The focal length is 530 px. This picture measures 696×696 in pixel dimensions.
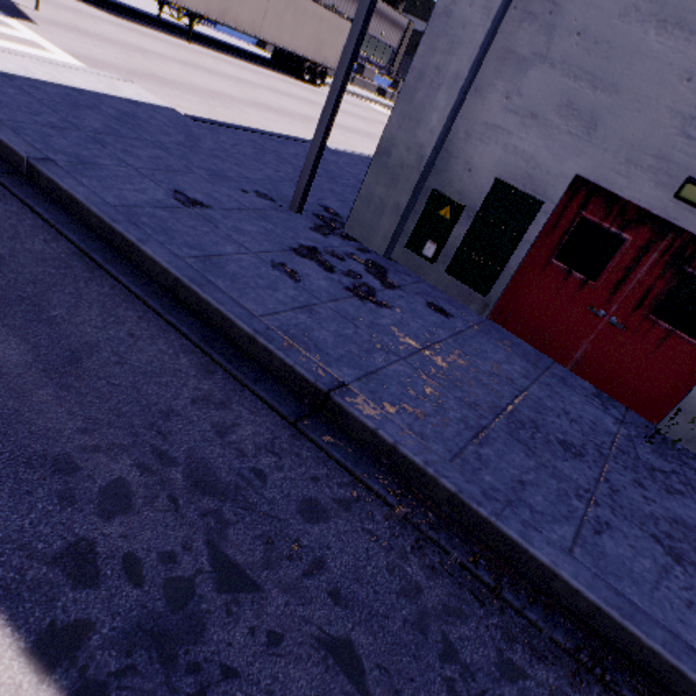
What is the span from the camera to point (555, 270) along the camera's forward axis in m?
8.27

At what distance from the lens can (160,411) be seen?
4.19 m

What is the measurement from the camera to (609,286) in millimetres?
7917

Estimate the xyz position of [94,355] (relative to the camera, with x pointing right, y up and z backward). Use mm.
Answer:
(-2173, -87, -4455)

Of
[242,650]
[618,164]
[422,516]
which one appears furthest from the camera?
[618,164]

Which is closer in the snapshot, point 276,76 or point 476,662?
point 476,662

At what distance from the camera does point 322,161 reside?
14416mm

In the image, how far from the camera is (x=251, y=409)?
470 cm

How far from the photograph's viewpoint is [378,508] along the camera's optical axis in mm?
4250

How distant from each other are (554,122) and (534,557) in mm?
6224

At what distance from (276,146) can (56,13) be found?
10789 millimetres

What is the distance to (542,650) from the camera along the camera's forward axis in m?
3.64

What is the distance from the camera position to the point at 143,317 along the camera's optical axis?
526 cm

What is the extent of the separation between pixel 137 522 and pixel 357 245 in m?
6.94

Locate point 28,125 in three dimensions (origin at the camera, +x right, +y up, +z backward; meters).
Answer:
(-4.51, 3.06, -7.73)

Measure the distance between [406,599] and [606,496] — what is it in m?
2.98

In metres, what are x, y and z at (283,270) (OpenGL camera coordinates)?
(-0.86, 0.97, -7.06)

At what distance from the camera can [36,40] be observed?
546 inches

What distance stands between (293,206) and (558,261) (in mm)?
4443

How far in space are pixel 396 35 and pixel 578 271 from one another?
53.8 metres

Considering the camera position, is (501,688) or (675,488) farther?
(675,488)

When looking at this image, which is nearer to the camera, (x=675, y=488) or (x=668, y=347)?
(x=675, y=488)

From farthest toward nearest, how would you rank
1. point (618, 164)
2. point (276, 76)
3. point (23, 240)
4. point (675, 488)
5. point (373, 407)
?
point (276, 76) > point (618, 164) > point (675, 488) > point (23, 240) > point (373, 407)
